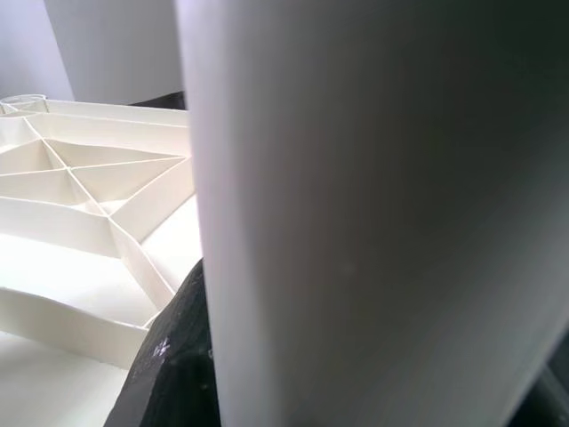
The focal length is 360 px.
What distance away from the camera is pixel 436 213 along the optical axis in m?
0.05

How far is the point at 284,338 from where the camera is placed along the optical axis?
0.06 m

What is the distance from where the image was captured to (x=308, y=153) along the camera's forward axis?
54 millimetres

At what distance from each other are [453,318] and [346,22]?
4.9 centimetres

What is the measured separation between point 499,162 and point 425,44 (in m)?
0.02

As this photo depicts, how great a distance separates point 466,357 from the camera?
0.06m

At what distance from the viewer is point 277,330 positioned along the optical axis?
6.3cm

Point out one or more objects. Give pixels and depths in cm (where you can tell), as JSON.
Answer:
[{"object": "held leg", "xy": [372, 214], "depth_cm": 5.5}, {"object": "tabletop ribs", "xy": [80, 188]}]

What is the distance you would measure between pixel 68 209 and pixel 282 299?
24.9 centimetres

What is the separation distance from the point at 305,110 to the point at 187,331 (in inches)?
1.78

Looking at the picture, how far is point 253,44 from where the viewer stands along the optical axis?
0.174 feet

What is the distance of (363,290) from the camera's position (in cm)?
5.9

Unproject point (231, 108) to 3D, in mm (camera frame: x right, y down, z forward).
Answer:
(-8, -16, 56)

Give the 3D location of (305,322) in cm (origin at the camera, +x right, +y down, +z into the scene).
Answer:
(0.4, 2.0, 6.2)

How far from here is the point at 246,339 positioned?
65mm
